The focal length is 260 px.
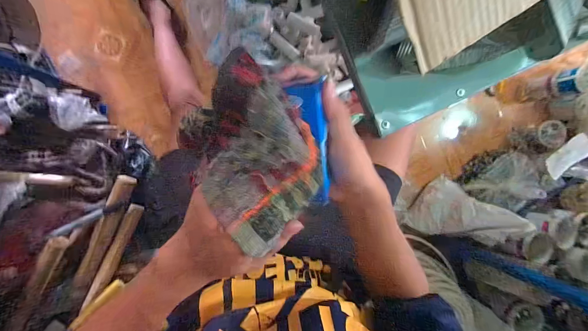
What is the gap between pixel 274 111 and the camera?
0.184 metres

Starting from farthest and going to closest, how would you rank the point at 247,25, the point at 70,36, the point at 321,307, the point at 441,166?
the point at 441,166
the point at 70,36
the point at 247,25
the point at 321,307

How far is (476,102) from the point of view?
4.214 feet

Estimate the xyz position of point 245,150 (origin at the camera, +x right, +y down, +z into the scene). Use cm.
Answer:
(-3.8, -1.1, 20.2)

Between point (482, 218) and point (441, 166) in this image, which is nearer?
point (482, 218)

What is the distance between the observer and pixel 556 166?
1031 mm

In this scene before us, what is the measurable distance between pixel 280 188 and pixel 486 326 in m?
1.294

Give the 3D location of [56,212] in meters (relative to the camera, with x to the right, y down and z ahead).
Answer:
(-0.633, 0.125, 0.697)

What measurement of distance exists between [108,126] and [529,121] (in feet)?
5.409

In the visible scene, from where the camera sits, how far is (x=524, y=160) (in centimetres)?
113.1

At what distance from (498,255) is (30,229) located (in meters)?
1.462

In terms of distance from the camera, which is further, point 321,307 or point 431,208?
point 431,208

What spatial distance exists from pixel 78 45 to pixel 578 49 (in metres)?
2.186

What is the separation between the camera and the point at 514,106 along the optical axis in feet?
3.962

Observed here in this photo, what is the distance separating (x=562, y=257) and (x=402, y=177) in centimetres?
61.8

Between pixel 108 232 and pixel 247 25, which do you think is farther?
pixel 108 232

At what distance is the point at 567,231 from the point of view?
0.956 meters

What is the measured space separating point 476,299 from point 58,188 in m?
1.487

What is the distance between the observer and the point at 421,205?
1117 mm

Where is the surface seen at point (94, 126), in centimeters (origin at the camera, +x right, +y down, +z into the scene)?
(-55.0, -10.7, 72.2)

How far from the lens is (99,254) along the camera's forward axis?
735 millimetres

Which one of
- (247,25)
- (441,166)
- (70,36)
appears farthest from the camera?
(441,166)

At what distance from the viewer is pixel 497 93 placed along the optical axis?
124.0 cm
